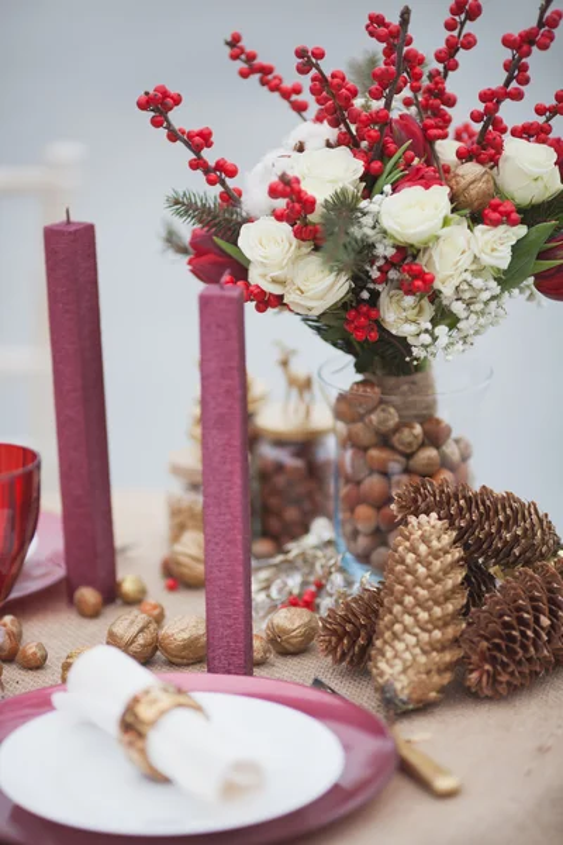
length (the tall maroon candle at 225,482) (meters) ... 0.237
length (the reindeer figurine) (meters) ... 0.072
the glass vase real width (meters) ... 0.127
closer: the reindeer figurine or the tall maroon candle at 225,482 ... tall maroon candle
